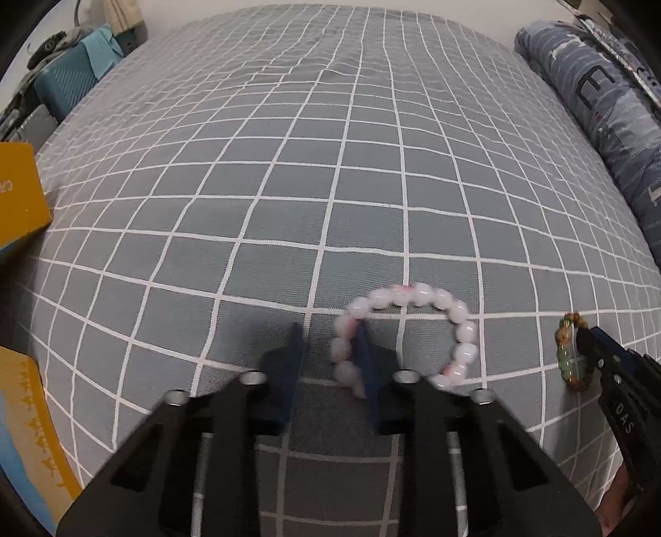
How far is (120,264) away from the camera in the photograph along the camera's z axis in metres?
0.13

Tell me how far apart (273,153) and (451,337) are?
181 mm

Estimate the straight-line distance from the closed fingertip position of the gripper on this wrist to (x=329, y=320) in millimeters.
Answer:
13

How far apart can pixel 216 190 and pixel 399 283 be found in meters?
0.14

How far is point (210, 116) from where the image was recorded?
22.2 cm

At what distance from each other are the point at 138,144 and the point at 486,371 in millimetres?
378

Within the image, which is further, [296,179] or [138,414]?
[296,179]

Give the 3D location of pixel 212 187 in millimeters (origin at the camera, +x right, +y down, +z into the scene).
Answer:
(-85, -62, 166)

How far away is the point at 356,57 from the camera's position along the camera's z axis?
0.32 metres

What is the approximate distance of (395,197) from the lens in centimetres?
16.6

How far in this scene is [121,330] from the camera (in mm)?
112

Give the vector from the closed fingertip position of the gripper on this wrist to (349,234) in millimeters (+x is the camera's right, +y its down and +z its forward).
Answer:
(13, -57, 19)

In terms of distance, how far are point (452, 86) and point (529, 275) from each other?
351 millimetres

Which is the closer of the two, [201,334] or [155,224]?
[201,334]

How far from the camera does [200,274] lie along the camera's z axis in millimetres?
133

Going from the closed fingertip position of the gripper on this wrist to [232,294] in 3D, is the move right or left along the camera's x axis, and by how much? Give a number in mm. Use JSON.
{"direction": "left", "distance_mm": 51}

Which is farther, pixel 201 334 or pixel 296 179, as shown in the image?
pixel 296 179

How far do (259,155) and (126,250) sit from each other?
0.13 metres

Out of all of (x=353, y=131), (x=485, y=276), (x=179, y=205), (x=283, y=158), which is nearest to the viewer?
(x=485, y=276)

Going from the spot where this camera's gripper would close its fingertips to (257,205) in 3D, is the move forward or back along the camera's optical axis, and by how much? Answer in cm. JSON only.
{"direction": "forward", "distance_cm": 2.8}

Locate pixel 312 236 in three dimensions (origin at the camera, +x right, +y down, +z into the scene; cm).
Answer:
(-1.0, -2.1, 14.7)

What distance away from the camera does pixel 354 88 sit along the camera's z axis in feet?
0.84

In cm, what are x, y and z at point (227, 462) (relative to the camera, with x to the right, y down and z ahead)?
(-2.3, 4.4, 4.3)

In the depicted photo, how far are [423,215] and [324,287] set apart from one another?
0.276 ft

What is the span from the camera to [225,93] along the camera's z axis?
9.96 inches

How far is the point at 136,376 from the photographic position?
0.10 m

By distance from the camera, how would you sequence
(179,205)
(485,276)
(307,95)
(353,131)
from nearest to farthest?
(485,276)
(179,205)
(353,131)
(307,95)
